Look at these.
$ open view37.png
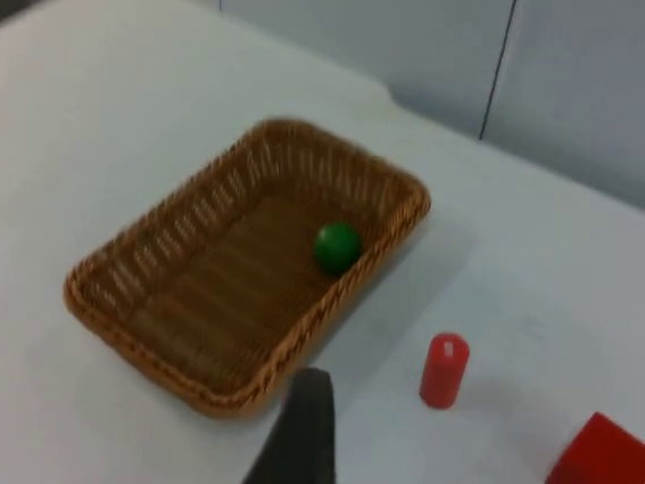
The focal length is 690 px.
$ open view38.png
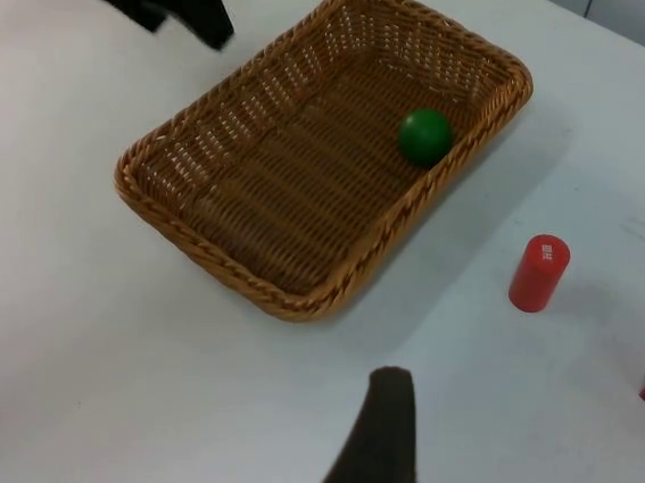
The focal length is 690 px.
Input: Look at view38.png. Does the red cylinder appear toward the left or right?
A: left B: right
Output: B
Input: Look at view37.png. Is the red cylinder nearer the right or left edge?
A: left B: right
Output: B
